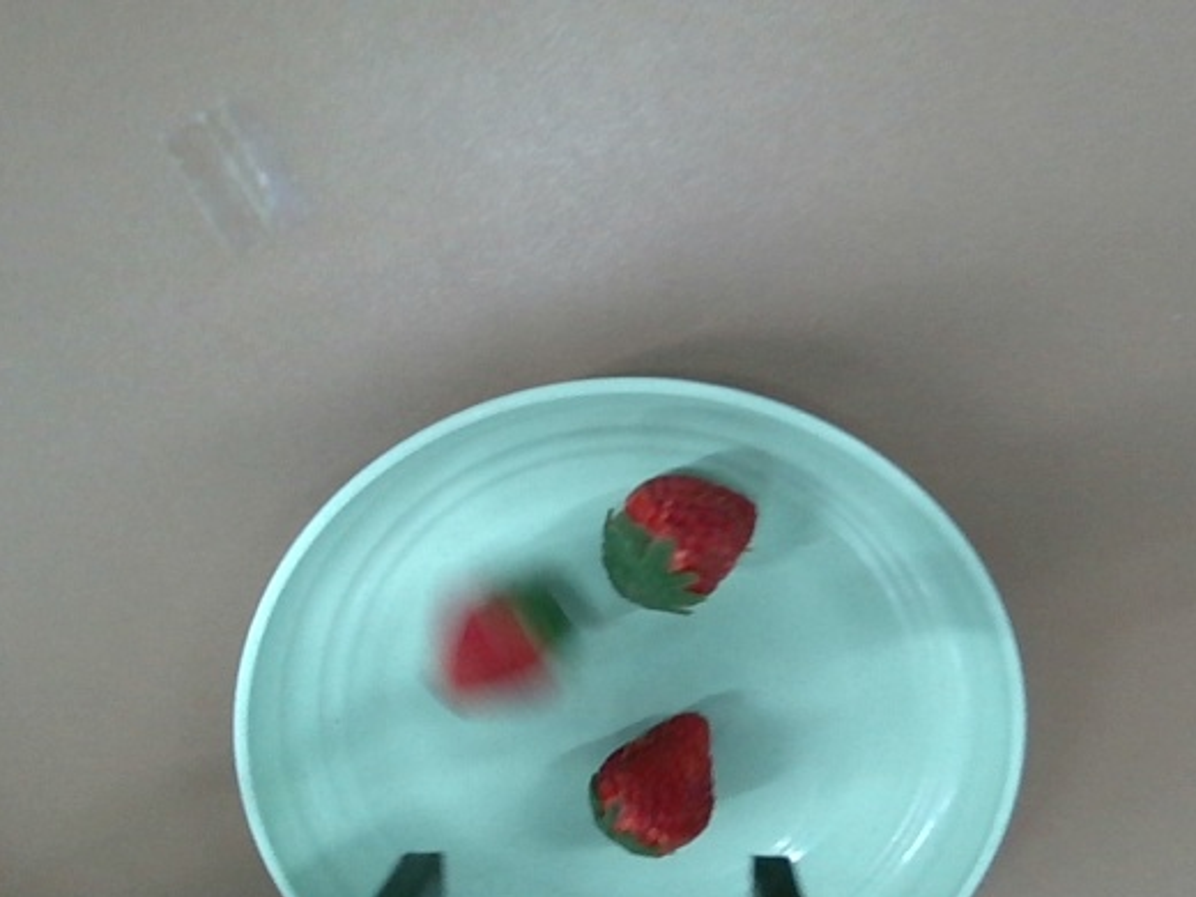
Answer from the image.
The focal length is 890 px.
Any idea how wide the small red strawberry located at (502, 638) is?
0.033 m
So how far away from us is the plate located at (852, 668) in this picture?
0.238 m
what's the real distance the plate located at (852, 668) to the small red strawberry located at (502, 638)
0.093 m
